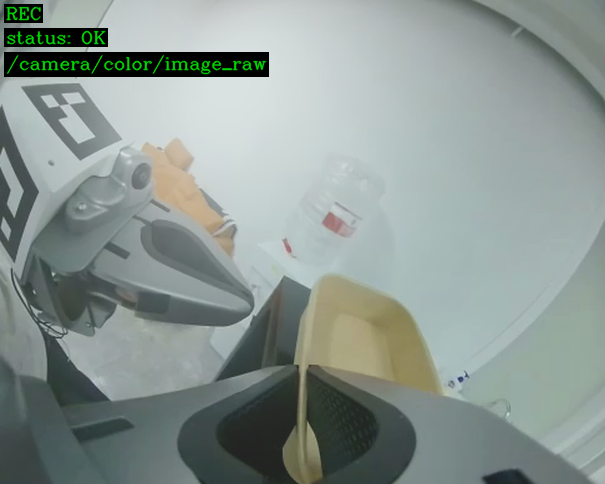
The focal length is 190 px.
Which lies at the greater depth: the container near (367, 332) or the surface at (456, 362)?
The surface at (456, 362).
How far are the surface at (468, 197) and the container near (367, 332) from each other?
88.0 cm.
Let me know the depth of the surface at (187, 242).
12.8 cm.
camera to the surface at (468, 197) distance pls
66.3 cm.
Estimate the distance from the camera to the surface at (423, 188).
75.1 cm.
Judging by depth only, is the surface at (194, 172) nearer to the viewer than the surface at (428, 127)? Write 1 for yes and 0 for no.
0
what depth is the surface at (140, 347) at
76.6 cm.
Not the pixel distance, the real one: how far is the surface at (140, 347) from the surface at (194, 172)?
131.7 cm.
